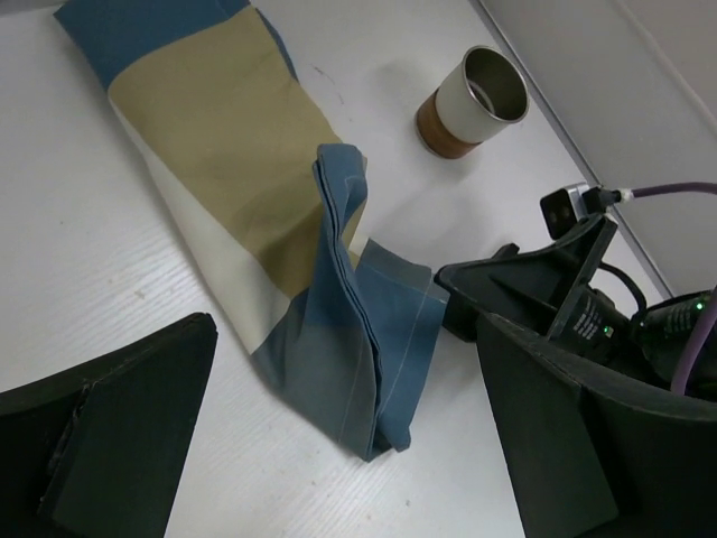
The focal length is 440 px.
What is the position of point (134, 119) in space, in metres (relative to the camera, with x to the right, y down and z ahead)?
(-0.149, -0.102, 0.286)

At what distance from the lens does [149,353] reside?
0.106 meters

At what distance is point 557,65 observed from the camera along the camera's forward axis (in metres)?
0.587

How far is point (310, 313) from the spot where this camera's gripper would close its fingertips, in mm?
150

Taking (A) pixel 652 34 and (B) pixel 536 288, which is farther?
(A) pixel 652 34

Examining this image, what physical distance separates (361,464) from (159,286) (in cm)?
19.4

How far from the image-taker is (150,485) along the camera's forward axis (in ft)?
0.347

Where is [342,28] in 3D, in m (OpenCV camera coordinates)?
(-0.019, -0.243, 0.429)

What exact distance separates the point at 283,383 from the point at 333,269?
9.5 cm

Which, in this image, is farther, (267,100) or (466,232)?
(466,232)

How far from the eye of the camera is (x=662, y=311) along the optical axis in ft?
0.974

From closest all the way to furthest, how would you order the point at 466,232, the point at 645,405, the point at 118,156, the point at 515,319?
the point at 645,405 < the point at 515,319 < the point at 118,156 < the point at 466,232

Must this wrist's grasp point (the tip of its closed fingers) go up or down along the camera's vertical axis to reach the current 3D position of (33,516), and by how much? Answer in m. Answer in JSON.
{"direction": "down", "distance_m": 0.023}

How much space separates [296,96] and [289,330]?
0.180 meters

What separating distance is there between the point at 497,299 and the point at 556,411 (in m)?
0.198

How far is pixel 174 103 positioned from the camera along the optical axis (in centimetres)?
29.2

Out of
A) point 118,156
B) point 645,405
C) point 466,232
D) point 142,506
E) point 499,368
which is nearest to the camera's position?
point 645,405

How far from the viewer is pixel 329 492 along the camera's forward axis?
0.312 m

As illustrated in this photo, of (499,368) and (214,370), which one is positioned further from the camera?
(214,370)

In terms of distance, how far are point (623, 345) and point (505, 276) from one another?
0.326 feet

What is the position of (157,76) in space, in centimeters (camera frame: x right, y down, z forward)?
(-13.6, -13.2, 28.9)

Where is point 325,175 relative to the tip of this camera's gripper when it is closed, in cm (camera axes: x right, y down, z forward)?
(-1.3, -6.8, 8.0)

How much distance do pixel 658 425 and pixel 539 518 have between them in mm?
54

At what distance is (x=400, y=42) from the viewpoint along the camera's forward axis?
462 mm

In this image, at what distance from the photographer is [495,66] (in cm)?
40.6

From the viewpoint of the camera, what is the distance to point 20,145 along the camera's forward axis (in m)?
0.278

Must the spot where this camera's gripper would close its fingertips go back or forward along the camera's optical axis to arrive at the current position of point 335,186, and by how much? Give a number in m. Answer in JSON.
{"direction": "forward", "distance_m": 0.088}
